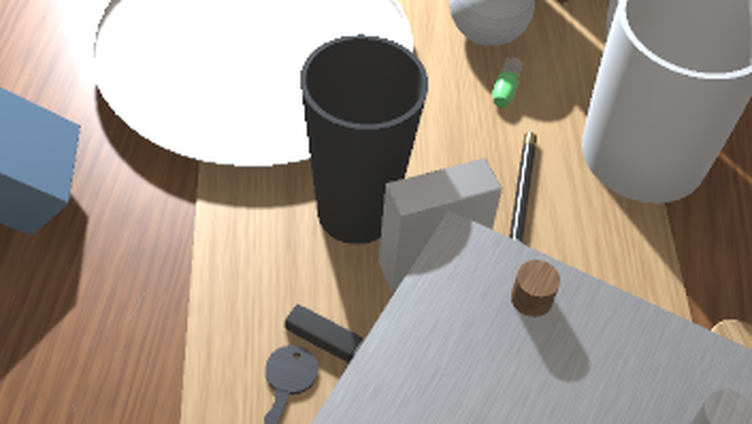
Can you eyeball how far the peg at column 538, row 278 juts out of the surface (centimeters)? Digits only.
1.8

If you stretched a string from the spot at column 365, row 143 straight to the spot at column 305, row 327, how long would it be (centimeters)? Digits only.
10.9

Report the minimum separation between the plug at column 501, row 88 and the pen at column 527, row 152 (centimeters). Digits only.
2.5

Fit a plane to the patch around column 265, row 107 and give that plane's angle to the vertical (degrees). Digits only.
90

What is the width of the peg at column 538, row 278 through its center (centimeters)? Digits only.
2.1

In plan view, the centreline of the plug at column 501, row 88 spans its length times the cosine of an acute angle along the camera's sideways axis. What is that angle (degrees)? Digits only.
72

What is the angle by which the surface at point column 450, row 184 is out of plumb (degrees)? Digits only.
90

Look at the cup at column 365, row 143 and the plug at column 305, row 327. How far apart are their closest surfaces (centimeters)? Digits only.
5.3

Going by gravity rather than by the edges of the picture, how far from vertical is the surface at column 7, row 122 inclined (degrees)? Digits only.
50

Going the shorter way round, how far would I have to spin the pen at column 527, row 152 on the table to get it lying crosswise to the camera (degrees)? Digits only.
79

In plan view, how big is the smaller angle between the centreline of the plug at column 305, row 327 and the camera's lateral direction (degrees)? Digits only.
30

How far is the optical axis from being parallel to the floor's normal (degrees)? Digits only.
37

